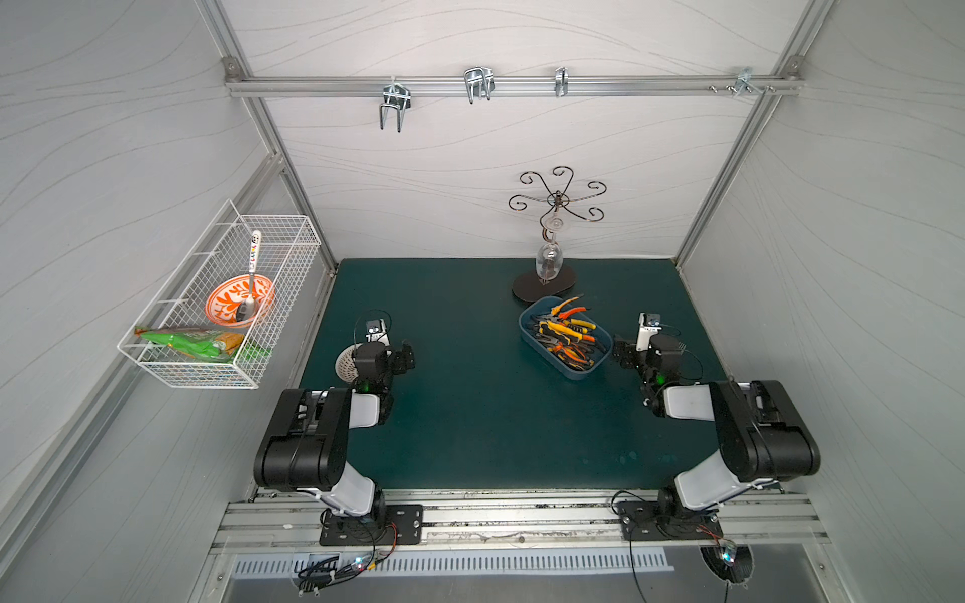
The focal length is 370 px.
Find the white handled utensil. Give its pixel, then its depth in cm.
(251, 302), 68.4 cm
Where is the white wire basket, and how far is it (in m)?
(222, 313), 0.677 m
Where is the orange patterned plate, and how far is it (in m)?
(222, 302), 0.685 m
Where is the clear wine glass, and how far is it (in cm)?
(549, 260), 100.9 cm
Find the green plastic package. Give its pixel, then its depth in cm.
(228, 346), 57.0 cm
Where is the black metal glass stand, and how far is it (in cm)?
(528, 289), 115.2 cm
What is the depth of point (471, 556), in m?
0.720
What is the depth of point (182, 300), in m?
0.627
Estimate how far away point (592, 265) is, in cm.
124.0
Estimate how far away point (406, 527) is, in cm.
74.4
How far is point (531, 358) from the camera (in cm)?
102.2
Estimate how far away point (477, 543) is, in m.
0.735
